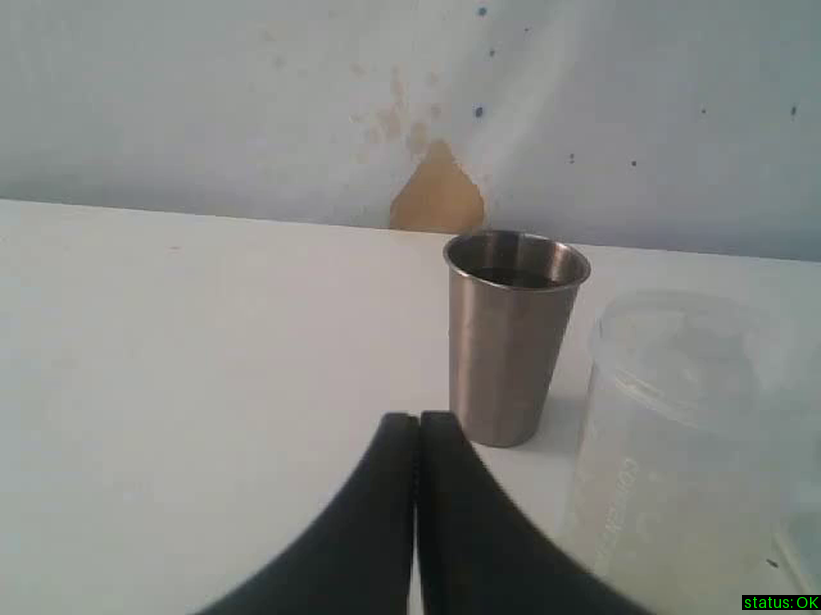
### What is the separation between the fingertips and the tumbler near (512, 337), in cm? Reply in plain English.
Around 25.1 centimetres to the tumbler near (512, 337).

